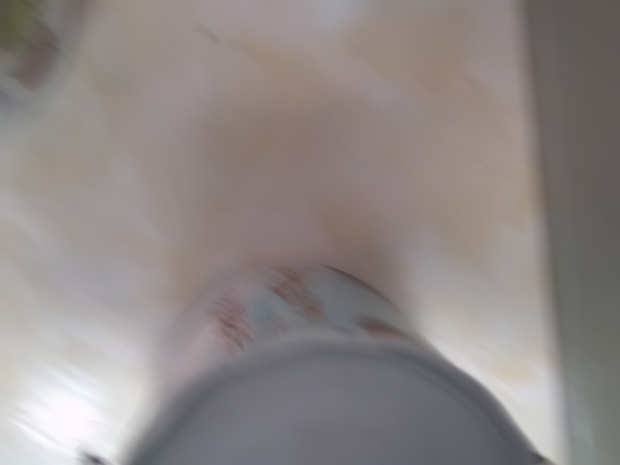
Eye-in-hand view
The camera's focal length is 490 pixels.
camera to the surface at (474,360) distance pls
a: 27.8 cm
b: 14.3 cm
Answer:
b
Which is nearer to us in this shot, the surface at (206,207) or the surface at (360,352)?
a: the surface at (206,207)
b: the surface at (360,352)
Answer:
b
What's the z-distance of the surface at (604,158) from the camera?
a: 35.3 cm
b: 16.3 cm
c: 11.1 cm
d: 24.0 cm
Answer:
c
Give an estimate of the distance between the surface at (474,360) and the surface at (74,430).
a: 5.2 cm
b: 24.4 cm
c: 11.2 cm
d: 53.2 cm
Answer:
c
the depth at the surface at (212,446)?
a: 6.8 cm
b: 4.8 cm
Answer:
a
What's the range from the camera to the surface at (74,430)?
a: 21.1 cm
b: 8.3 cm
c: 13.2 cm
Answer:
c
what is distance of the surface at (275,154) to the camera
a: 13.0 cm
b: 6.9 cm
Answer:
a
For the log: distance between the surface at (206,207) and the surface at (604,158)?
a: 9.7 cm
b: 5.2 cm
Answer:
a
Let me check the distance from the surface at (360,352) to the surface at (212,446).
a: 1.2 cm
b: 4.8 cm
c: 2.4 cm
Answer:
c
